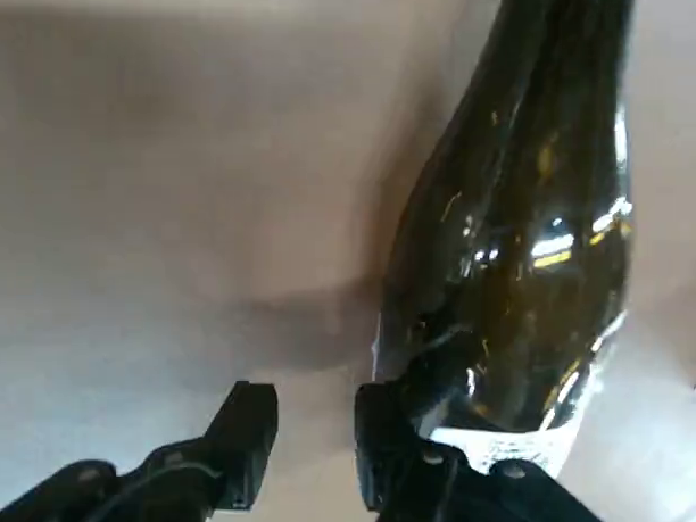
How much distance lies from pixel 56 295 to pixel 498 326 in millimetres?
147

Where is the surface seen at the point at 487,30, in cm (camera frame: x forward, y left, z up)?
(16.1, -5.1, 8.5)

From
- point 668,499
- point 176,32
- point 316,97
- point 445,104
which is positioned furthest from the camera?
point 668,499

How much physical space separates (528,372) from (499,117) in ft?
0.265

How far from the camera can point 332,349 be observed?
209 millimetres

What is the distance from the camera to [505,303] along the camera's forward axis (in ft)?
0.455

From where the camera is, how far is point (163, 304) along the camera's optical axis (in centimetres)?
16.3

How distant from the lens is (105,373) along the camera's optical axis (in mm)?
167

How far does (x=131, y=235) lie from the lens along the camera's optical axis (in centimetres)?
14.7

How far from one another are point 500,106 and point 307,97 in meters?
0.063

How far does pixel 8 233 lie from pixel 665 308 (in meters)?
0.392

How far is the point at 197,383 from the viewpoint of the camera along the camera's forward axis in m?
0.187

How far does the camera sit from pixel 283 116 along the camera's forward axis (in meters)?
0.148

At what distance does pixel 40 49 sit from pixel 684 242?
13.87 inches

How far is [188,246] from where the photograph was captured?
156 mm

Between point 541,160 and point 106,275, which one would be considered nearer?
point 541,160

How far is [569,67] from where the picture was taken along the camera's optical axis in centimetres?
11.6

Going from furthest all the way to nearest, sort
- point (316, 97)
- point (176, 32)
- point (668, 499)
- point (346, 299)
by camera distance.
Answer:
point (668, 499) > point (346, 299) > point (316, 97) > point (176, 32)

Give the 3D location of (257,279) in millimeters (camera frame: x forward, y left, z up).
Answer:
(174, 36, -7)

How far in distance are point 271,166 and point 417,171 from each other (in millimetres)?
61

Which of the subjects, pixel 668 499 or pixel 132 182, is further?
pixel 668 499

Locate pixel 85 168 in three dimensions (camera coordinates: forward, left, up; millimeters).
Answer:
(132, 79, 28)
